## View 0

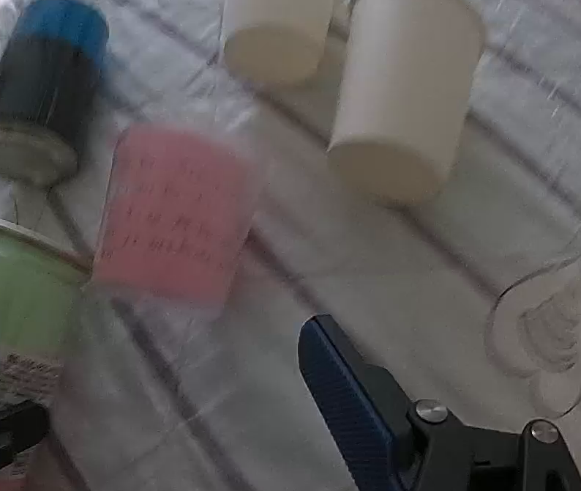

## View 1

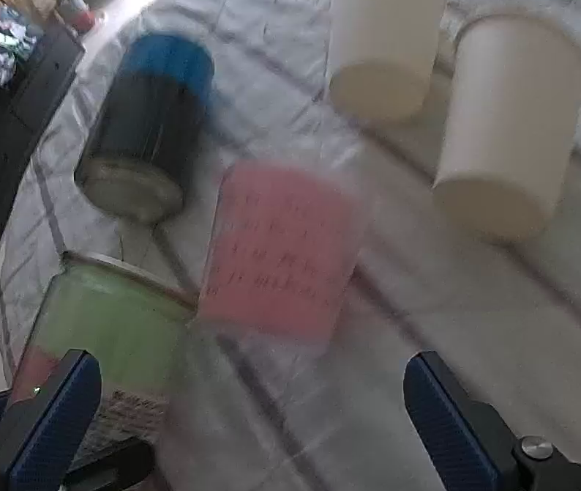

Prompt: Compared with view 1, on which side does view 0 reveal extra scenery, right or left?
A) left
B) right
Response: B

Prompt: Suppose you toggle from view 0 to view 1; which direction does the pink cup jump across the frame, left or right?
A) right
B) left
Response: A

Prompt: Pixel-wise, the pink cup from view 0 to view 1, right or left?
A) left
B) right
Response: B

